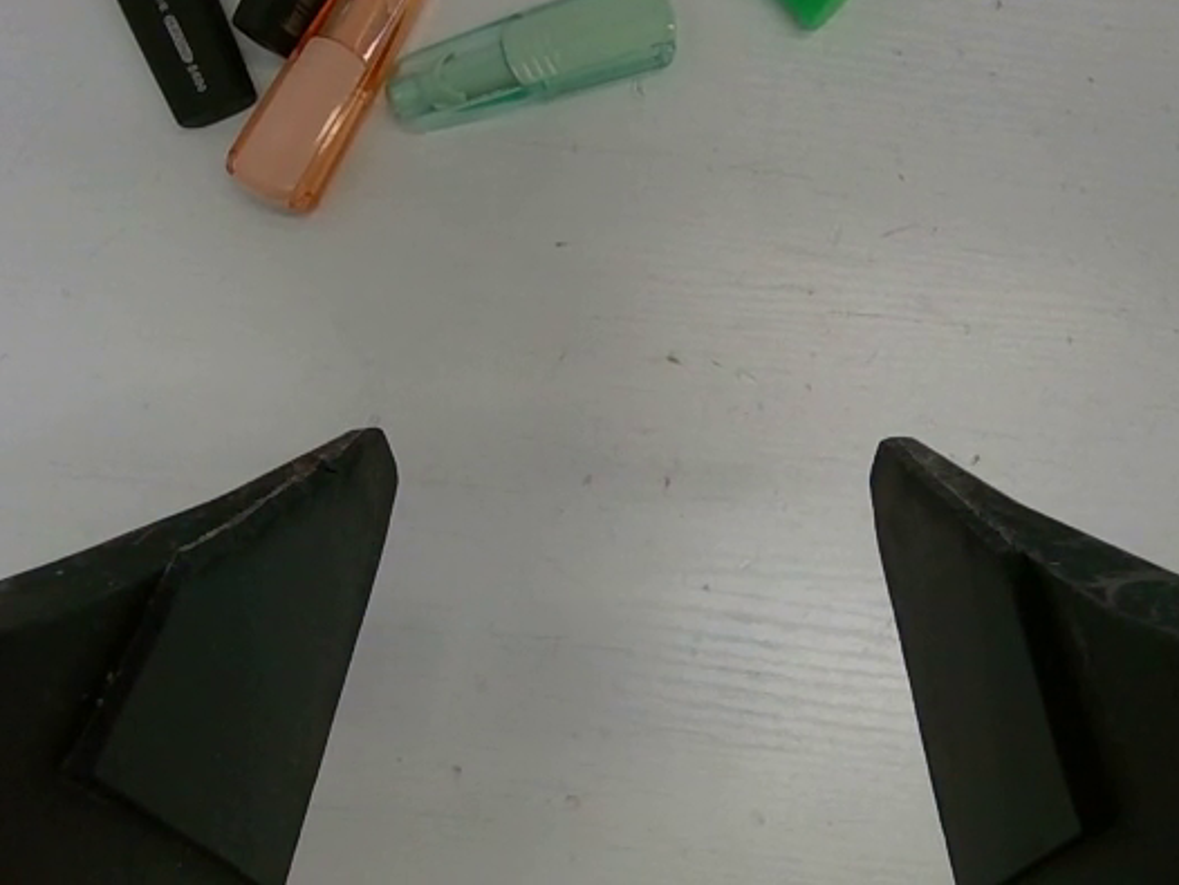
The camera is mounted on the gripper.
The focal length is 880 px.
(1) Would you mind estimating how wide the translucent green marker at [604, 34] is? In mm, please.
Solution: 25 millimetres wide.
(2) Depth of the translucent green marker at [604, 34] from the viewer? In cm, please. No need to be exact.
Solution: Depth: 25 centimetres.
